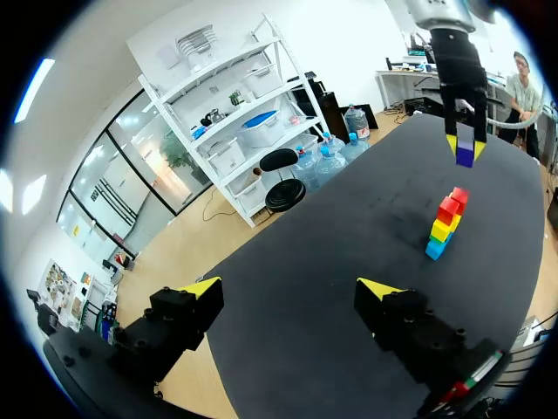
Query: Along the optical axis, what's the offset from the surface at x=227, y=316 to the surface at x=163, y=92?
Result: ~76 centimetres
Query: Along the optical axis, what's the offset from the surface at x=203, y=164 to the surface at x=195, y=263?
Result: ~55 centimetres
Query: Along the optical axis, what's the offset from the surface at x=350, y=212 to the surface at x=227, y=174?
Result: ~103 centimetres
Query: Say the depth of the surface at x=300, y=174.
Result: ~149 centimetres
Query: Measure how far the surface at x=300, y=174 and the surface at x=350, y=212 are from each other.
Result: ~110 centimetres
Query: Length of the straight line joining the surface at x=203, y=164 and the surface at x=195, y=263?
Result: ~116 centimetres
